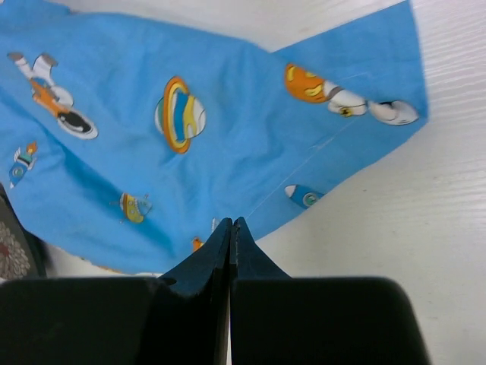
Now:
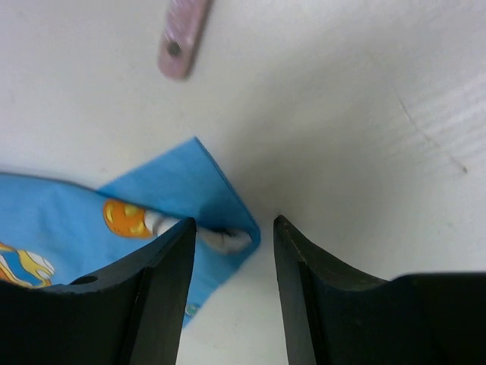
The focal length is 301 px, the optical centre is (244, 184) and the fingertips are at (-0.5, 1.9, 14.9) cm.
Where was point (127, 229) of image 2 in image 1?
[302, 90]
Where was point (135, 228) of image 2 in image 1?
[311, 90]
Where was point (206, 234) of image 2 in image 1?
[374, 106]
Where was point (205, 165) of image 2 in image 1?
[407, 30]
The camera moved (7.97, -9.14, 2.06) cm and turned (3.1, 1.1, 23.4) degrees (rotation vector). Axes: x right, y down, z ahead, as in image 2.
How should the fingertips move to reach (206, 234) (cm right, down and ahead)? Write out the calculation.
In image 1: (374, 106)
Lens distortion: small
Corrected for the turn = (374, 106) rotated by (-3.1, -1.1, -23.4) degrees = (328, 80)
Disparity in y = 80 − 234 = -154 px
Pixels from centre = 80 − 184 = -104 px
Depth = (focal length × move down − pixels from centre × move ahead) / disparity = (301 × (-9.14) − (-104) × 2.06) / (-154) = (-2751.14 − (-214.24)) / (-154) = -2536.9 / (-154) = 16.5 cm
Right of the camera = (x − centre x) × depth / focal length = (206 − 244) × 16.5 / 301 = -2.1 cm
Down from the camera = (y − centre y) × depth / focal length = (234 − 184) × 16.5 / 301 = 2.7 cm
Offset = (right, down, depth) − fingertips = (-2.1, 2.7, 16.5) − (-0.5, 1.9, 14.9) = (-1.6, 0.8, 1.6) cm
Is that point where the fingertips would close? maybe
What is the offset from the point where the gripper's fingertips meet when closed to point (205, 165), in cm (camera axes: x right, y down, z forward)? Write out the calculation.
In image 1: (407, 30)
Lens distortion: small
Corrected for the turn = (407, 30) rotated by (-3.1, -1.1, -23.4) degrees = (327, 2)
Disparity in y = 2 − 165 = -163 px
Pixels from centre = 2 − 184 = -182 px
Depth = (focal length × move down − pixels from centre × move ahead) / disparity = (301 × (-9.14) − (-182) × 2.06) / (-163) = (-2751.14 − (-374.92)) / (-163) = -2376.22 / (-163) = 14.6 cm
Right of the camera = (x − centre x) × depth / focal length = (205 − 244) × 14.6 / 301 = -1.9 cm
Down from the camera = (y − centre y) × depth / focal length = (165 − 184) × 14.6 / 301 = -0.9 cm
Offset = (right, down, depth) − fingertips = (-1.9, -0.9, 14.6) − (-0.5, 1.9, 14.9) = (-1.4, -2.8, -0.3) cm
Is that point where the fingertips would close? no
